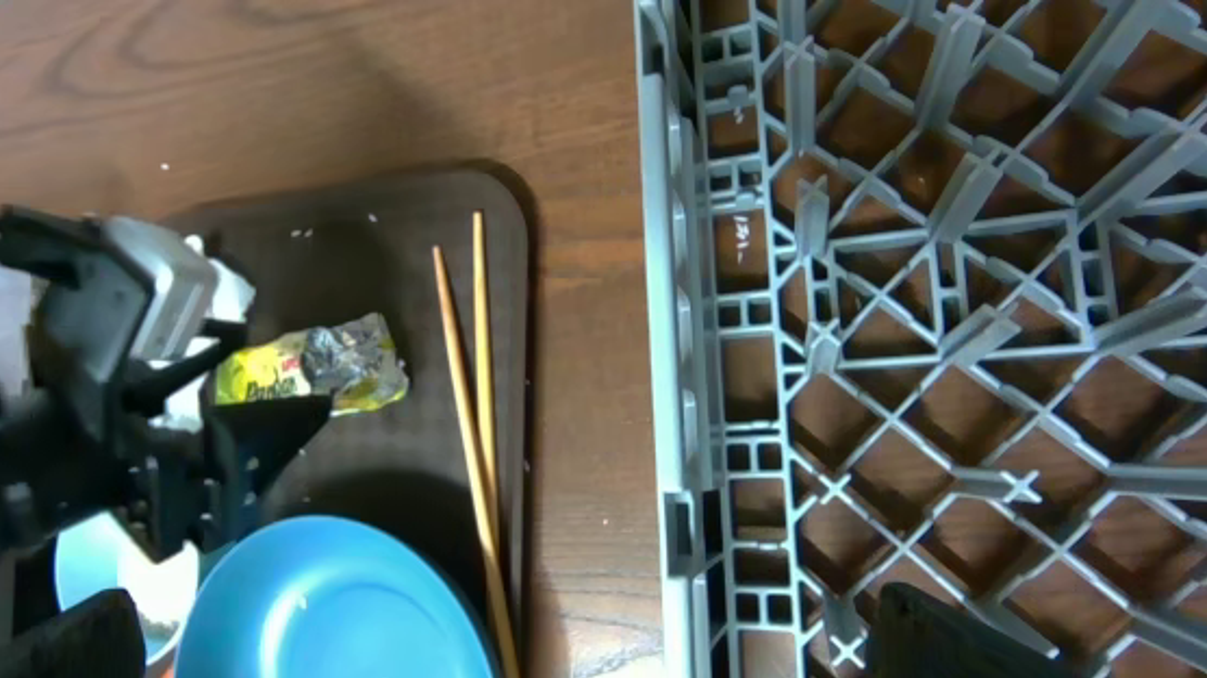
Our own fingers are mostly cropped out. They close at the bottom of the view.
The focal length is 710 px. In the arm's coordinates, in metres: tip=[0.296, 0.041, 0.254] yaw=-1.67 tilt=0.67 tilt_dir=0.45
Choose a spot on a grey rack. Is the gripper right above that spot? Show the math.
Grey rack: at (745, 594)
Spot straight below the gripper: (702, 542)
Error right in the image ≈ 0.010 m
Error up in the image ≈ -0.027 m
Image right, in the arm's axes = (cos(yaw), sin(yaw)) = (cos(-1.67), sin(-1.67)) = (-0.099, -0.995)
Image up, in the arm's axes = (-sin(yaw), cos(yaw)) = (0.995, -0.099)
Move = error right × image right + error up × image up = 0.010 × (-0.099, -0.995) + (-0.027) × (0.995, -0.099) = (-0.028, -0.007) m
Target = tip + move = (0.296, 0.041) + (-0.028, -0.007) = (0.268, 0.034) m
Distance to move = √((-0.028)² + (-0.007)²) = 0.029 m
Lined up (within 0.02 m)? 0.029 ≥ 0.02, so no
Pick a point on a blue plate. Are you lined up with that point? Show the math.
Blue plate: at (335, 666)
Spot straight below the gripper: (702, 542)
Error right in the image ≈ -0.219 m
Error up in the image ≈ -0.085 m
Image right, in the arm's axes = (cos(yaw), sin(yaw)) = (cos(-1.67), sin(-1.67)) = (-0.099, -0.995)
Image up, in the arm's axes = (-sin(yaw), cos(yaw)) = (0.995, -0.099)
Move = error right × image right + error up × image up = -0.219 × (-0.099, -0.995) + (-0.085) × (0.995, -0.099) = (-0.063, 0.226) m
Target = tip + move = (0.296, 0.041) + (-0.063, 0.226) = (0.233, 0.267) m
Distance to move = √((-0.063)² + 0.226²) = 0.235 m
Lined up (within 0.02 m)? 0.235 ≥ 0.02, so no
